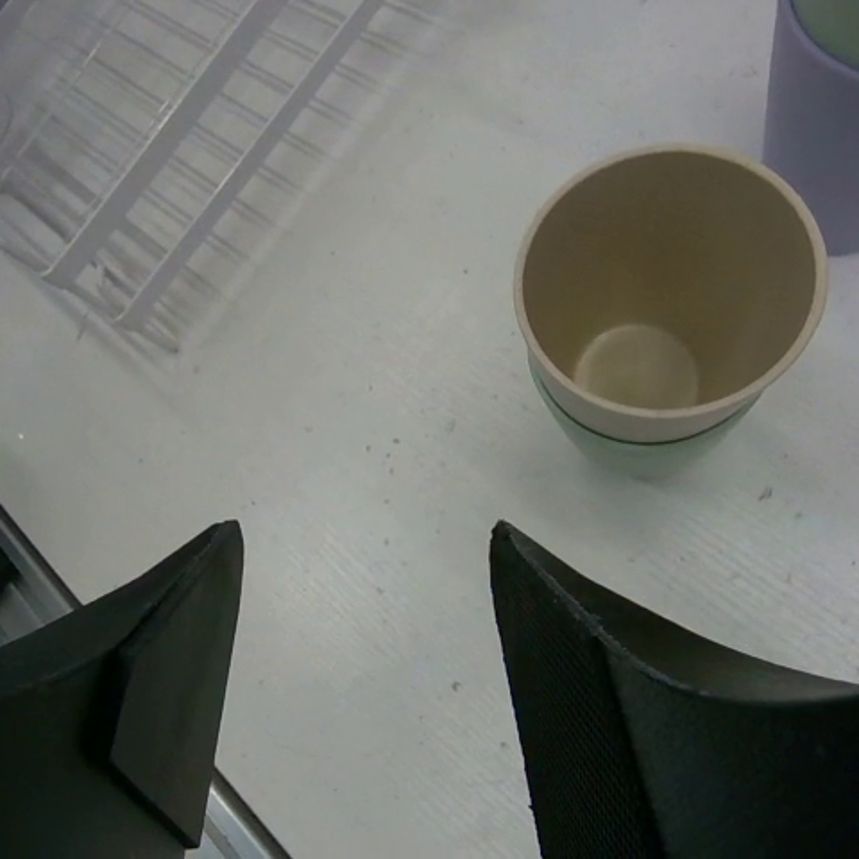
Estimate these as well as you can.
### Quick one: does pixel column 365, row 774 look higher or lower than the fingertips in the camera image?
Lower

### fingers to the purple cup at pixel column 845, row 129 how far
0.214 m

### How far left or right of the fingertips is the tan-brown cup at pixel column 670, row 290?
Right 0.111 m

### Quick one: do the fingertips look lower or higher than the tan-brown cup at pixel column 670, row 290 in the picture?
Lower

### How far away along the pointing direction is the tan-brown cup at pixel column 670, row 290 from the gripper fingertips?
0.124 m

